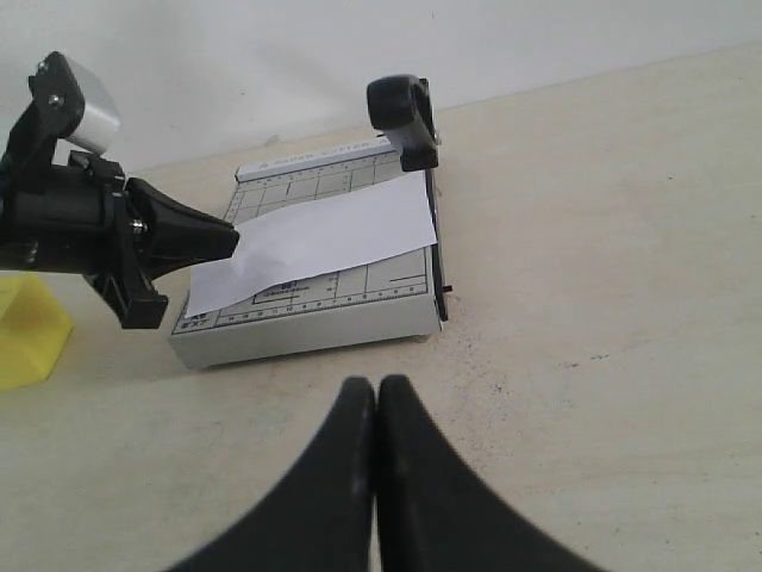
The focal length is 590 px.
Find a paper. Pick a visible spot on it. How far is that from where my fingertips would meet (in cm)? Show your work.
Where the fingertips would meet: pixel (376, 417), depth ~ 12.0 cm
Paper: pixel (374, 223), depth ~ 43.3 cm
Forward = object depth - fingertip depth = 43.3 - 12.0 = 31.3 cm
Right of the fingertips ~ -0.3 cm
Down from the fingertips ~ -6.0 cm
Straight-line distance = sqrt(forward**2 + right**2 + down**2) = sqrt(31.3**2 + (-0.3)**2 + (-6.0)**2) = 31.9 cm
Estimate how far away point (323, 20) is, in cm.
61.0
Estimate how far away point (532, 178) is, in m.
0.500
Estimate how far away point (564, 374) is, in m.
0.331
